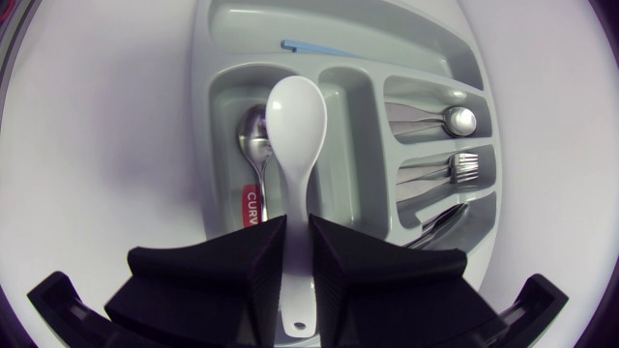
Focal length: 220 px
| the surface at <447, 236> z distance from camera | 227 mm |
| the surface at <377, 79> distance from viewpoint | 143 mm |
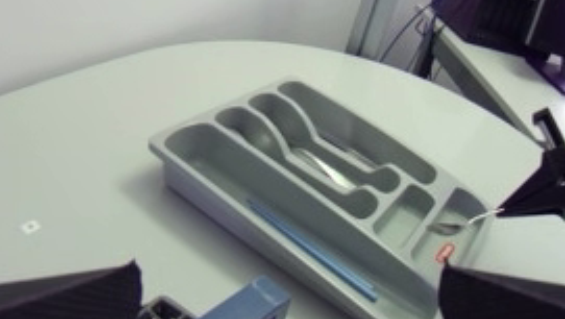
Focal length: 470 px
| the surface at <376, 55> z distance from camera | 1012 mm |
| the surface at <21, 172> distance from viewpoint | 499 mm |
